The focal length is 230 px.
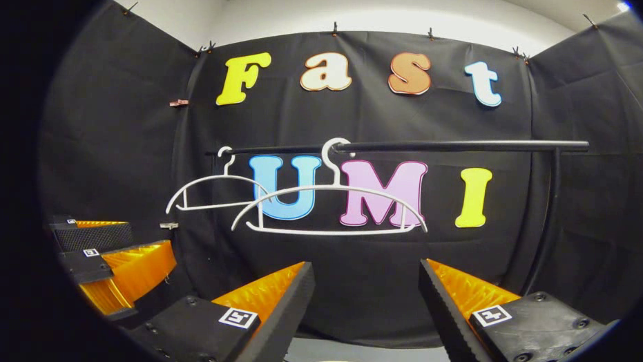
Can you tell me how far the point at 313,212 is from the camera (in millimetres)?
907

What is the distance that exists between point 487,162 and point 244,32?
5.043 feet

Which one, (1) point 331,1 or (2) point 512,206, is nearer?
(2) point 512,206

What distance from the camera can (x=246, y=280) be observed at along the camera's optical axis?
1.006 metres

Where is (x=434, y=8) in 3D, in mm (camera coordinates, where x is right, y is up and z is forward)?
(611, 1171, 797)

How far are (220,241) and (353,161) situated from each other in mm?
775

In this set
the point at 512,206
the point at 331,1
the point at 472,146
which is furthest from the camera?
the point at 331,1

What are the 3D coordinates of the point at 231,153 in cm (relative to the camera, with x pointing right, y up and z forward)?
(-26.1, 8.4, 59.5)

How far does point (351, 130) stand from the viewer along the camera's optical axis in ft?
2.911

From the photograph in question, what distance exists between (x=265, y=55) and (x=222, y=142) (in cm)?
53.6

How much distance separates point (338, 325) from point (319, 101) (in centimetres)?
127.1

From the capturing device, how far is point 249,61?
945 millimetres

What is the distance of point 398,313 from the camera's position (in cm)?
88.4

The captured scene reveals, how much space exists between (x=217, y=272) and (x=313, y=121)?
0.991m

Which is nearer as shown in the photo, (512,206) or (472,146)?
(472,146)

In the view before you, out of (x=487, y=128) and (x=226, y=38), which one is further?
(x=226, y=38)

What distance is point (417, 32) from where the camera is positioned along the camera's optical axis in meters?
0.830

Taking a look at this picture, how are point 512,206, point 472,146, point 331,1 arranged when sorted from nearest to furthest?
1. point 472,146
2. point 512,206
3. point 331,1

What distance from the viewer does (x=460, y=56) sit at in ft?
2.509

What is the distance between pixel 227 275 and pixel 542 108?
1905mm

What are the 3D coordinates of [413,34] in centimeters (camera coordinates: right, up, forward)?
(42.4, 84.0, 80.9)

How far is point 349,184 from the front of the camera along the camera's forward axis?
2.913 ft

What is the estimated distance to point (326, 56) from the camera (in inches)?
35.26
